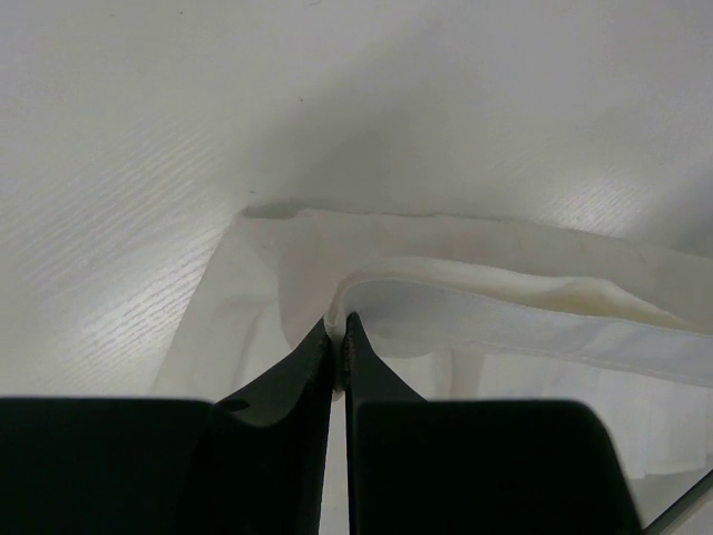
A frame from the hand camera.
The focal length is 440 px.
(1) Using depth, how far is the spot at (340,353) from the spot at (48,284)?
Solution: It's about 23 centimetres.
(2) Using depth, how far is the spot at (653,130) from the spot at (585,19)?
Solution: It's about 10 centimetres.
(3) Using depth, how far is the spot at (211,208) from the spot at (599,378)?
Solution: It's about 32 centimetres.
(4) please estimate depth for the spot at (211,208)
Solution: It's roughly 27 centimetres from the lens.
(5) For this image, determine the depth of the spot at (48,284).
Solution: It's about 25 centimetres away.
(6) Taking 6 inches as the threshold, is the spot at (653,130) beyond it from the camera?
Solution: yep
